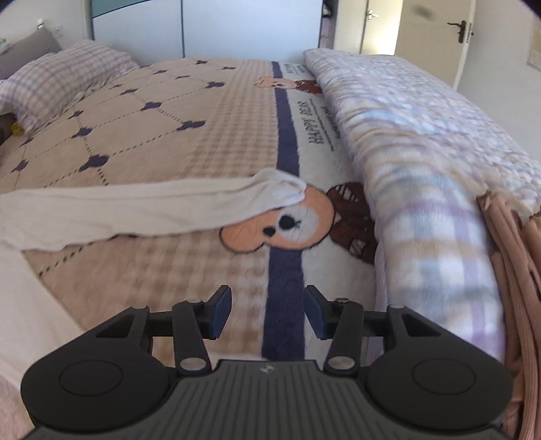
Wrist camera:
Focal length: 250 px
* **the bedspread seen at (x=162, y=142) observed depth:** 0.426 meters
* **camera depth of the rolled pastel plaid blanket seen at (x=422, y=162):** 0.199 meters
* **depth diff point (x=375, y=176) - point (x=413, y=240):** 0.064 meters
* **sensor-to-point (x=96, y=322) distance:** 0.193 meters
